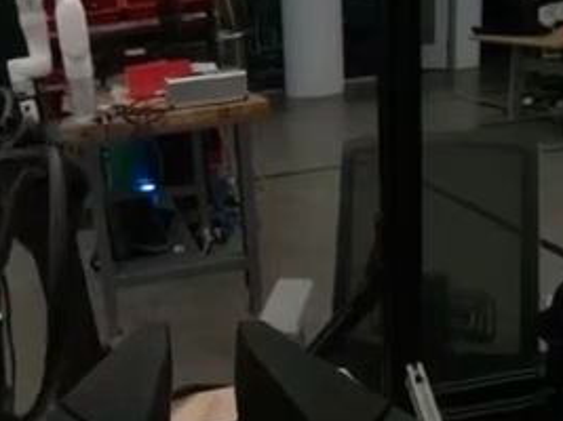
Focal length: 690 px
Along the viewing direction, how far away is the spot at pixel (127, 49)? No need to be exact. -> Its depth is about 4.0 m.
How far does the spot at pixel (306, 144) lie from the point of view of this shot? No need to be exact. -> The depth is 5.5 m.
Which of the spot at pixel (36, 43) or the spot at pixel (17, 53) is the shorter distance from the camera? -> I'd say the spot at pixel (36, 43).
